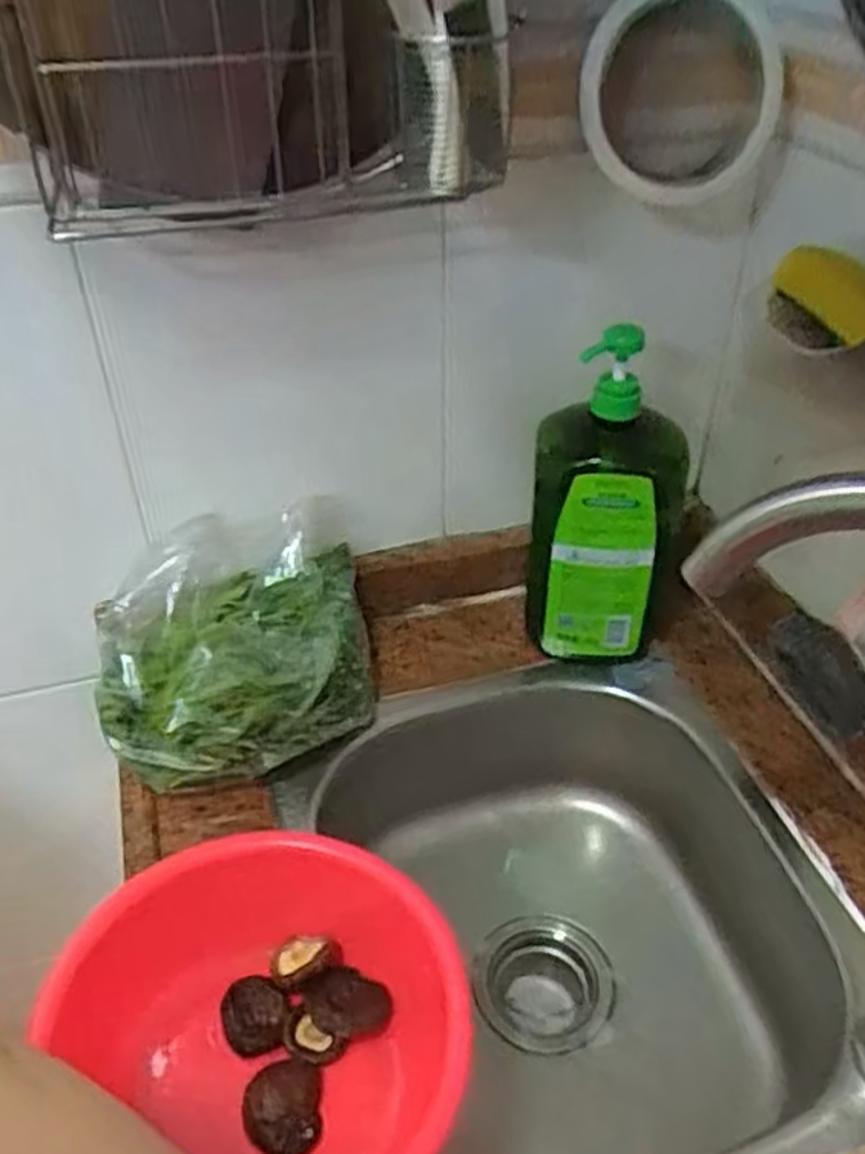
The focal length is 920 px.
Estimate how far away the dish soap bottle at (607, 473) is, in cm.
74.8
